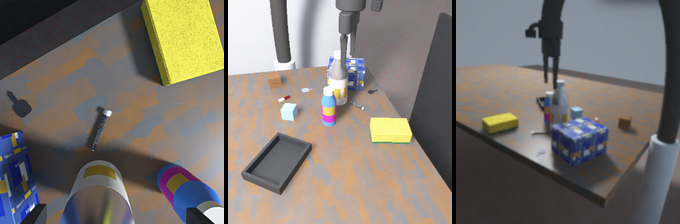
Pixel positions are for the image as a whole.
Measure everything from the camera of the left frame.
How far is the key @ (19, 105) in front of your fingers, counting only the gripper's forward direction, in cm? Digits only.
16.6

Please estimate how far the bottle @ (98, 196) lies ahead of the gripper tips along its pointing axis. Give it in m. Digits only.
0.035

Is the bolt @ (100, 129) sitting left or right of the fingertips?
left

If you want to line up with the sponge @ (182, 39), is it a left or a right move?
right

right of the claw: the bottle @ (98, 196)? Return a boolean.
false

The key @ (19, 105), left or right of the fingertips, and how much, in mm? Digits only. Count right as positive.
-118

